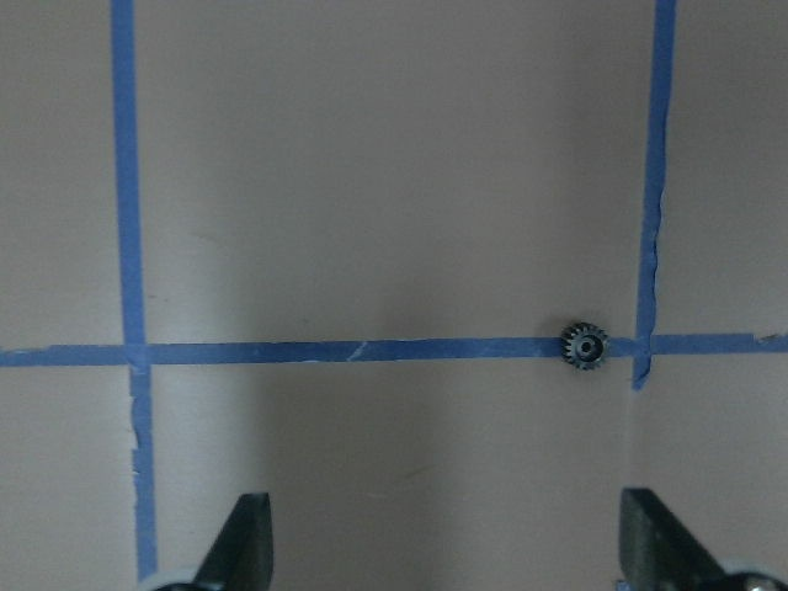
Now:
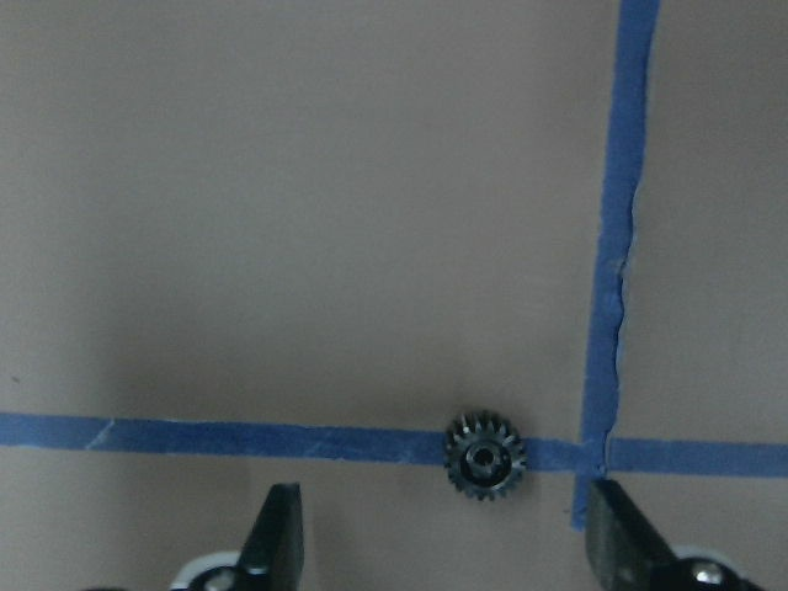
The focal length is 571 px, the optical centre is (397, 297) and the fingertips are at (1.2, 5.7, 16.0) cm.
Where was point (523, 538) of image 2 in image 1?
[604, 398]
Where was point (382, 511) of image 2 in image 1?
[524, 387]
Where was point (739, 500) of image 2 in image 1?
[725, 369]
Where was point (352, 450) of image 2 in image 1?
[506, 351]
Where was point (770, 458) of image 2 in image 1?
[740, 342]
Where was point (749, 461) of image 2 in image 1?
[729, 344]
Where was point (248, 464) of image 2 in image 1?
[445, 364]
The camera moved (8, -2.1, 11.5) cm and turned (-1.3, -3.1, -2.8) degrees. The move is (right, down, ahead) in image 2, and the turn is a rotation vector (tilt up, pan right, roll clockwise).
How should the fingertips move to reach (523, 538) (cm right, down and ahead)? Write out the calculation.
In image 1: (604, 398)
Lens distortion: small
Without the rotation = (604, 398) rotated by (1.3, 3.1, 2.8) degrees = (634, 398)
Disparity in y = 398 - 538 = -140 px
Pixels from centre = 398 - 297 = 101 px
Depth = (focal length * move down - pixels from centre * move ahead) / disparity = (571 * (-2.1) - 101 * 11.5) / (-140) = (-1199.1 - 1161.5) / (-140) = -2360.6 / (-140) = 16.9 cm
Right of the camera = (x - centre x) * depth / focal length = (523 - 397) * 16.9 / 571 = 3.7 cm
Down from the camera = (y - centre y) * depth / focal length = (538 - 297) * 16.9 / 571 = 7.1 cm
From the fingertips = (right, down, depth) - fingertips = (3.7, 7.1, 16.9) - (1.2, 5.7, 16.0) = (2.5, 1.4, 0.9) cm
If I closed now, would that point be between the fingertips? maybe
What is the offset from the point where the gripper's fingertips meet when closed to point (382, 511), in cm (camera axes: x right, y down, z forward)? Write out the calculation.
In image 1: (524, 387)
Lens distortion: small
Without the rotation = (524, 387) rotated by (1.3, 3.1, 2.8) degrees = (552, 382)
Disparity in x = 552 - 382 = 170 px
Pixels from centre = 552 - 397 = 155 px
Depth = (focal length * move right - pixels from centre * move ahead) / disparity = (571 * 8 - 155 * 11.5) / 170 = (4568 - 1782.5) / 170 = 2785.5 / 170 = 16.4 cm
Right of the camera = (x - centre x) * depth / focal length = (382 - 397) * 16.4 / 571 = -0.4 cm
Down from the camera = (y - centre y) * depth / focal length = (511 - 297) * 16.4 / 571 = 6.1 cm
From the fingertips = (right, down, depth) - fingertips = (-0.4, 6.1, 16.4) - (1.2, 5.7, 16.0) = (-1.6, 0.4, 0.4) cm
If I closed now, would that point be between the fingertips? yes
